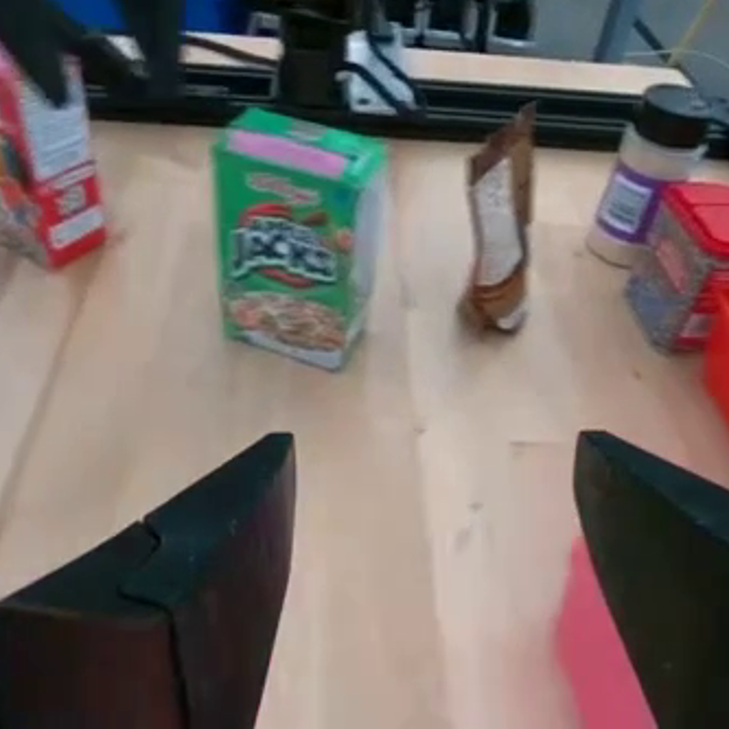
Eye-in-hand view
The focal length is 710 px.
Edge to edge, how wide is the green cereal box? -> Somewhere near 0.080 m.
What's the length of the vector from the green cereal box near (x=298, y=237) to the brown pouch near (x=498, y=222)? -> Best guess: 0.108 m.
